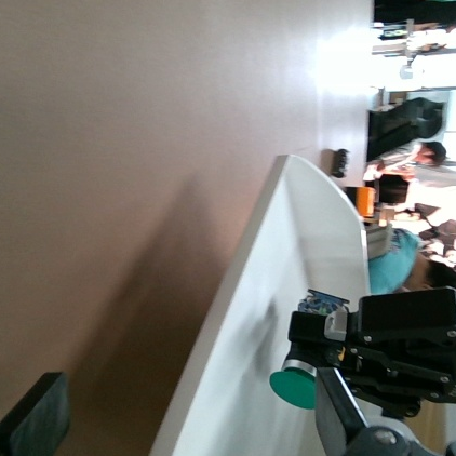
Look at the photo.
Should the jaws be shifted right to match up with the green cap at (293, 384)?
Yep.
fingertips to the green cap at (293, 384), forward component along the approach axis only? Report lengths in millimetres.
Approx. 128 mm.
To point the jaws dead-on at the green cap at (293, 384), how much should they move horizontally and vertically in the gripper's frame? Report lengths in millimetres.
Right 62 mm, down 66 mm.
